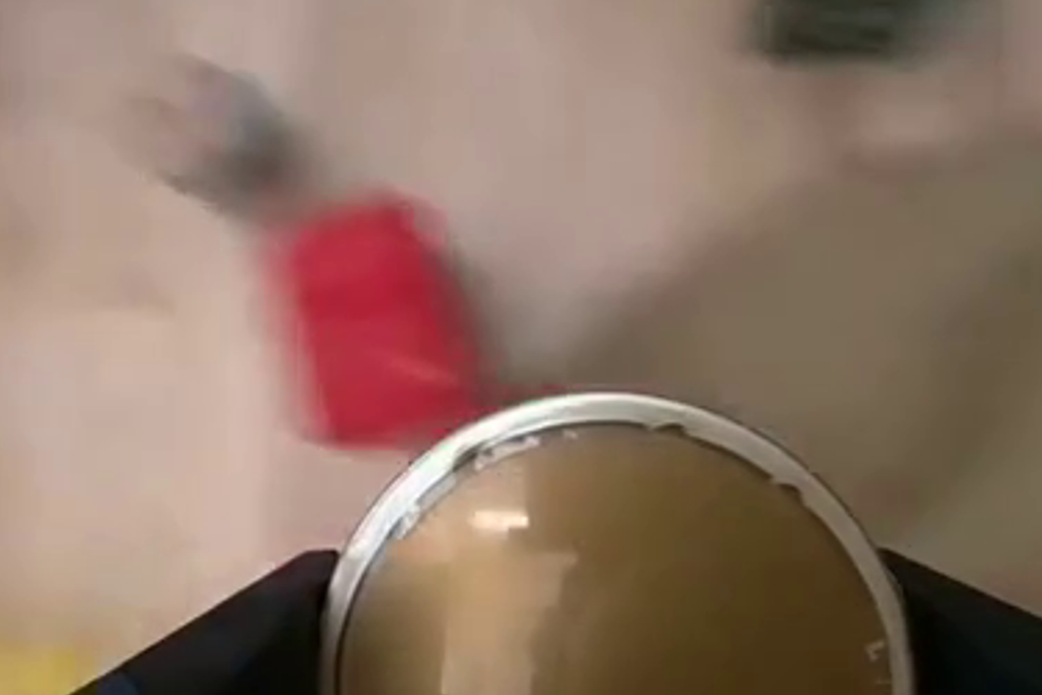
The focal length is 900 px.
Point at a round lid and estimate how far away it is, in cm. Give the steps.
Position in the image: (618, 657)
Edges: (326, 667), (907, 667)
Span in the image = 907 - 326 = 581 px
Real span ≈ 5.6 cm
Depth = focal length · real span / span in the image = 900 · 5.6 / 581 = 8.7 cm
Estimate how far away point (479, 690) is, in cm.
8.7
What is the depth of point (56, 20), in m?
0.33
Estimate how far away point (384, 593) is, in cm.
9.0
